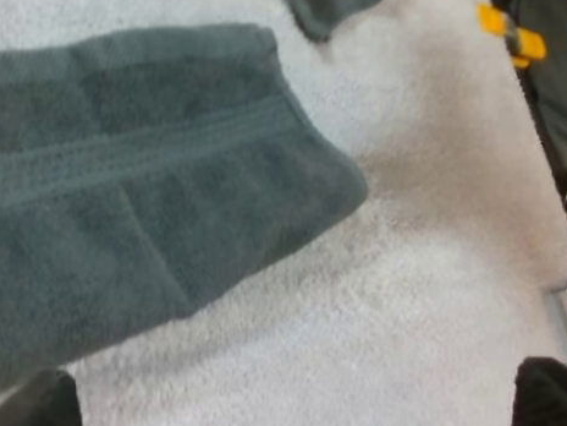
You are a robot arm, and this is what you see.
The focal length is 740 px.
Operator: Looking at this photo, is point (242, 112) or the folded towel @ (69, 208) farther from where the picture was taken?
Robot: point (242, 112)
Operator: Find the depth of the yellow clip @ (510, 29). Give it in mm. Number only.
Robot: 704
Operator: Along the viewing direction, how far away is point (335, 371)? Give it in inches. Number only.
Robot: 16.1
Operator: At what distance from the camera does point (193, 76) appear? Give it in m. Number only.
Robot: 0.403
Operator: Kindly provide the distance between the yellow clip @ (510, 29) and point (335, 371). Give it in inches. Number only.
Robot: 17.0
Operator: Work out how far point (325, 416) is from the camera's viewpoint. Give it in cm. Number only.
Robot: 39.5
